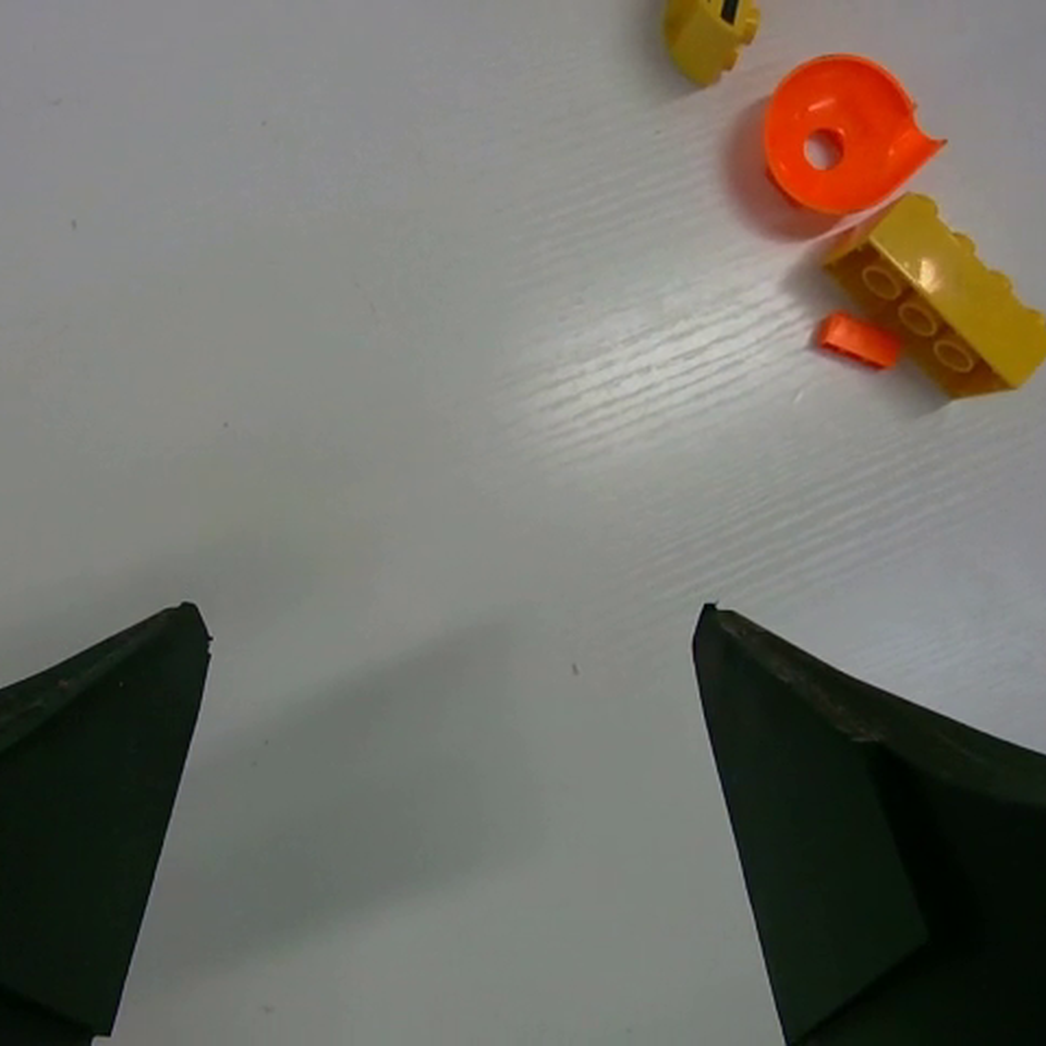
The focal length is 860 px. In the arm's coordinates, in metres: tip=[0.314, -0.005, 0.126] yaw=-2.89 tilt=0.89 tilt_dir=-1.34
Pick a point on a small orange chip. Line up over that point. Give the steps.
Small orange chip: pixel (859, 336)
Going straight down, the gripper lands at: (453, 590)
Gap right in the image ≈ 0.129 m
Gap up in the image ≈ 0.078 m
Image right, in the arm's axes = (cos(yaw), sin(yaw)) = (cos(-2.89), sin(-2.89)) = (-0.969, -0.249)
Image up, in the arm's axes = (-sin(yaw), cos(yaw)) = (0.249, -0.969)
Move = gap right * image right + gap up * image up = 0.129 * (-0.969, -0.249) + 0.078 * (0.249, -0.969) = (-0.106, -0.108) m
Target = tip + move = (0.314, -0.005) + (-0.106, -0.108) = (0.208, -0.113) m
Distance to move = sqrt((-0.106)^2 + (-0.108)^2) = 0.151 m
Lined up already (within 0.02 m)? 0.151 >= 0.02, so no
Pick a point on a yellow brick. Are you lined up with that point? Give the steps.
Yellow brick: pixel (938, 288)
Going straight down, the gripper lands at: (453, 590)
Gap right in the image ≈ 0.141 m
Gap up in the image ≈ 0.087 m
Image right, in the arm's axes = (cos(yaw), sin(yaw)) = (cos(-2.89), sin(-2.89)) = (-0.969, -0.249)
Image up, in the arm's axes = (-sin(yaw), cos(yaw)) = (0.249, -0.969)
Move = gap right * image right + gap up * image up = 0.141 * (-0.969, -0.249) + 0.087 * (0.249, -0.969) = (-0.115, -0.119) m
Target = tip + move = (0.314, -0.005) + (-0.115, -0.119) = (0.199, -0.124) m
Distance to move = sqrt((-0.115)^2 + (-0.119)^2) = 0.165 m
Lined up (within 0.02 m)? 0.165 >= 0.02, so no
